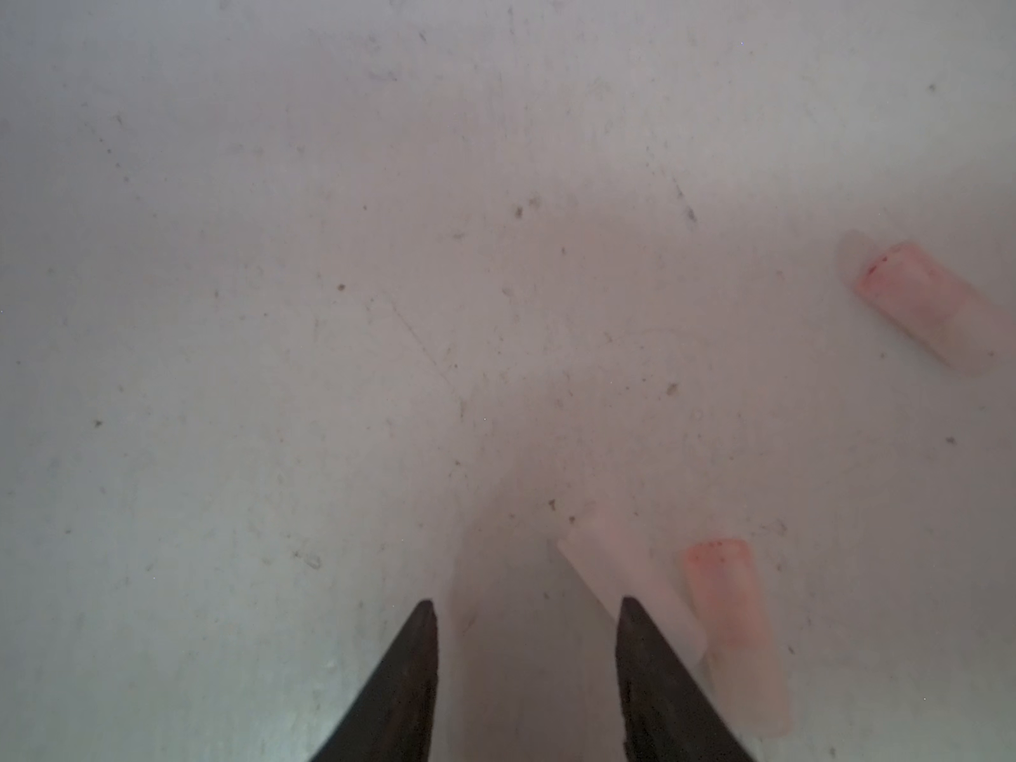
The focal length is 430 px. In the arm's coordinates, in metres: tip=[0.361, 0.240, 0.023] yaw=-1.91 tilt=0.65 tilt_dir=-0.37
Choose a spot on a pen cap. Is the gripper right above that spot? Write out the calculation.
Pen cap: at (627, 581)
Spot straight below the gripper: (524, 601)
Error right in the picture ≈ 0.027 m
Error up in the picture ≈ 0.004 m
Picture right, in the arm's axes = (cos(yaw), sin(yaw)) = (cos(-1.91), sin(-1.91)) = (-0.333, -0.943)
Picture up, in the arm's axes = (-sin(yaw), cos(yaw)) = (0.943, -0.333)
Move = error right × picture right + error up × picture up = 0.027 × (-0.333, -0.943) + 0.004 × (0.943, -0.333) = (-0.005, -0.027) m
Target = tip + move = (0.361, 0.240) + (-0.005, -0.027) = (0.356, 0.213) m
Distance to move = √((-0.005)² + (-0.027)²) = 0.027 m
Lined up (within 0.02 m)? 0.027 ≥ 0.02, so no
